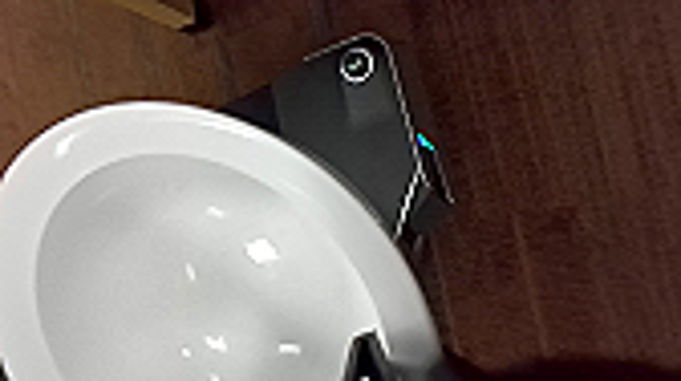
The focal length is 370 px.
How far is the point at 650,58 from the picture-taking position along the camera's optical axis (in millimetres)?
653

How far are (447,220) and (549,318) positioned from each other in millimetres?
279

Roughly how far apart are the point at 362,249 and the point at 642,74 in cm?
78.0

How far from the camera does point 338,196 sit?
14.4 centimetres

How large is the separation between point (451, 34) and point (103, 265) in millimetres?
793

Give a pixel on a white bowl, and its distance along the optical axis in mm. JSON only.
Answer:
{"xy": [172, 253], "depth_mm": 174}

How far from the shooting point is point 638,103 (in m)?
0.665

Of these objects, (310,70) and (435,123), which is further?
(435,123)

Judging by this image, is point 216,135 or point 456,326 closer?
point 216,135

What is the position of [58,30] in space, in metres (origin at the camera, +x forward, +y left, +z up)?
(1.378, 1.059, 0.605)

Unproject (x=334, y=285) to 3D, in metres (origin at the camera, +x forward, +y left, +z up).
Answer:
(0.163, 0.002, -0.042)

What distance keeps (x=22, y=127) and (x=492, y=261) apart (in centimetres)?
188.6

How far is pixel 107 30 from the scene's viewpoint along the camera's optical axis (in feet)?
4.123

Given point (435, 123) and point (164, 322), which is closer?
point (164, 322)

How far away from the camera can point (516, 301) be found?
77.2cm

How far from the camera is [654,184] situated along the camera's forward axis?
66.5cm

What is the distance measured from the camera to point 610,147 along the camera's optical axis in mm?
686

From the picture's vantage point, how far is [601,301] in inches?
27.97
